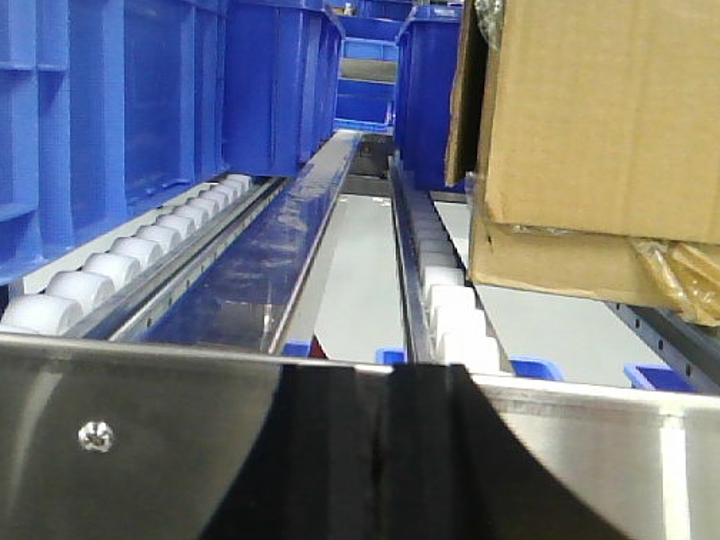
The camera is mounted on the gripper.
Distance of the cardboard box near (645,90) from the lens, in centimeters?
32.2 cm
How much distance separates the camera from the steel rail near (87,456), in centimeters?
18.9 cm
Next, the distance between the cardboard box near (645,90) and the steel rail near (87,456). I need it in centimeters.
27.6 cm
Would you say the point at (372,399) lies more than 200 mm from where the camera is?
nope
